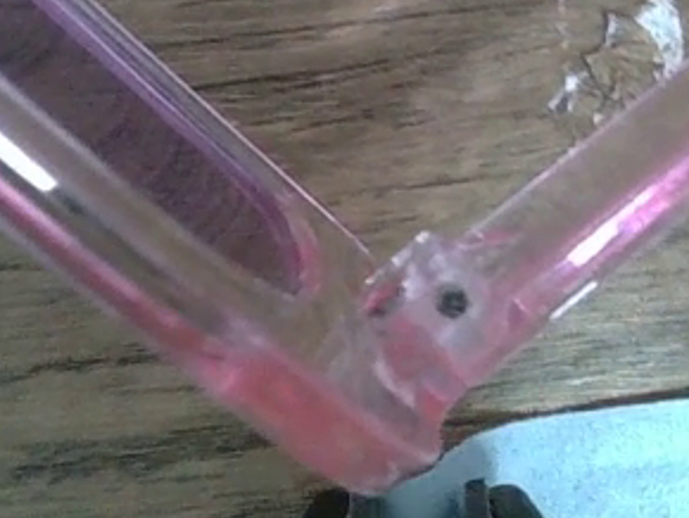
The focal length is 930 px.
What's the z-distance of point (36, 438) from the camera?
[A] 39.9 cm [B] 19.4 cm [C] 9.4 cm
[C]
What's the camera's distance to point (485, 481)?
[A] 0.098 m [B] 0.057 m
[A]
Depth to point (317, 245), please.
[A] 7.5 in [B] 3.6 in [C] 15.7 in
[B]
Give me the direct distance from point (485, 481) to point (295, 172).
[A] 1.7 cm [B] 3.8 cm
[B]
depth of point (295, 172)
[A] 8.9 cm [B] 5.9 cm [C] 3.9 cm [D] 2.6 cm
[A]
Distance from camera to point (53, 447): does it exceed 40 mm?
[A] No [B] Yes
[B]
